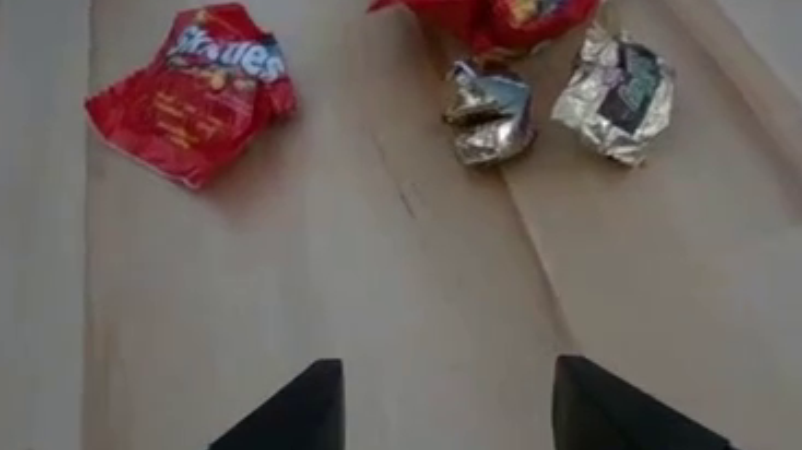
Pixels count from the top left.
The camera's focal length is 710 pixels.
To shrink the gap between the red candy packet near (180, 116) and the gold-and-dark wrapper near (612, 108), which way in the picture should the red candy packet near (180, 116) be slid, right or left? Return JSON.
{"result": "right"}
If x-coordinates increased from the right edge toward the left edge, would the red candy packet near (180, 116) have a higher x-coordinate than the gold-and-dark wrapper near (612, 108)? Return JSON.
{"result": "yes"}
